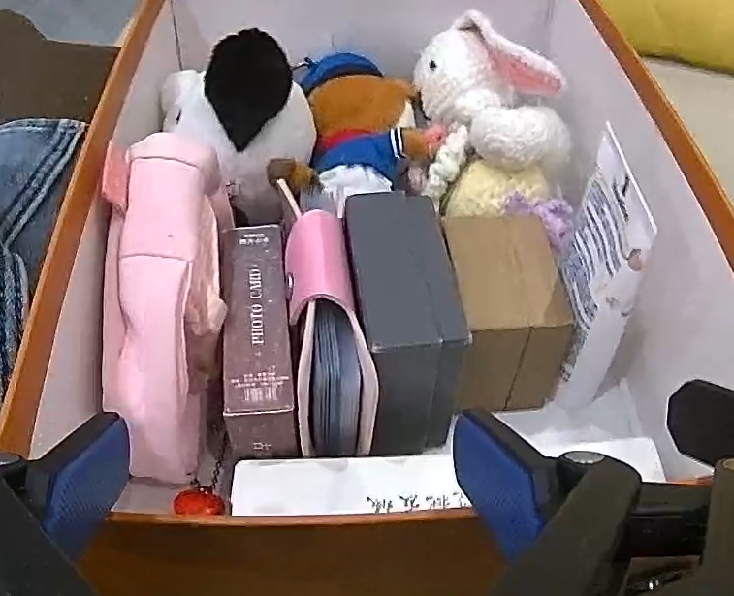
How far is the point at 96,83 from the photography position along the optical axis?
422 millimetres

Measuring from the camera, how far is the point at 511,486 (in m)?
0.110

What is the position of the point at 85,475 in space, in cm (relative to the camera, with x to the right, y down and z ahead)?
(-4.4, 2.9, 10.7)

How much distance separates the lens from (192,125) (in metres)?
0.295

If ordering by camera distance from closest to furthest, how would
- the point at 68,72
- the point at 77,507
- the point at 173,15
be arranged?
the point at 77,507, the point at 173,15, the point at 68,72

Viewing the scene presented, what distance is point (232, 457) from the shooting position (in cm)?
24.4

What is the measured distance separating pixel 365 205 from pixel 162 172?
7.5cm

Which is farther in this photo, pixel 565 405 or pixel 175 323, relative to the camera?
pixel 565 405

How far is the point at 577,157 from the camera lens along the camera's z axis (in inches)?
13.23

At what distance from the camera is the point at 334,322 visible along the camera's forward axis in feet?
0.767

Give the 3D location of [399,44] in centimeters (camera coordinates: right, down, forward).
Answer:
(1.9, -13.5, 36.9)

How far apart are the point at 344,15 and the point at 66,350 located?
9.51 inches

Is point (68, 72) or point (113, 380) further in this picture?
point (68, 72)

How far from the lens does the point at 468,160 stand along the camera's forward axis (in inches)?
12.77

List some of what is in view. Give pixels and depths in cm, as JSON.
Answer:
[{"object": "grey box", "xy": [404, 323], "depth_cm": 23.0}, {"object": "brown carton", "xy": [515, 304], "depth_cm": 25.7}, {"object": "pink pouch", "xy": [155, 284], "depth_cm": 22.5}, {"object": "photo card box", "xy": [257, 333], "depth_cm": 24.6}, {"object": "orange box", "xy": [273, 551], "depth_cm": 16.6}]

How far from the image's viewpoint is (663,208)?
0.254m

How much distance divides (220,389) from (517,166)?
159 millimetres

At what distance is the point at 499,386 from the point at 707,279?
0.089 m
